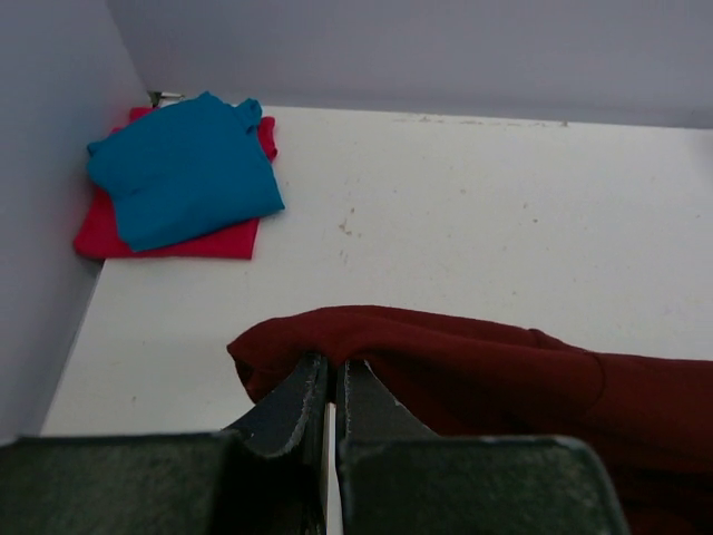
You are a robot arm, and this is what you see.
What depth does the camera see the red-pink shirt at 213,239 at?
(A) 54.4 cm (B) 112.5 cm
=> A
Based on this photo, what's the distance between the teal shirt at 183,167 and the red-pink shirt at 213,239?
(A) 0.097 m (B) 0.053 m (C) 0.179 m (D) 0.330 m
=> A
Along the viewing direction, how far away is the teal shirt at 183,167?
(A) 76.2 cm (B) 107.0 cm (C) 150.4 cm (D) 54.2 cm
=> D
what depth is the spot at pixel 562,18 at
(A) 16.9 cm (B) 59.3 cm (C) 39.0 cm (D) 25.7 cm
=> B
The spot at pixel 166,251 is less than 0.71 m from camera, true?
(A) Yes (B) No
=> A
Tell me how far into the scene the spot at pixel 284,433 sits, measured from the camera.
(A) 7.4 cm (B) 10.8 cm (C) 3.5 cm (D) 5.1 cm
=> A
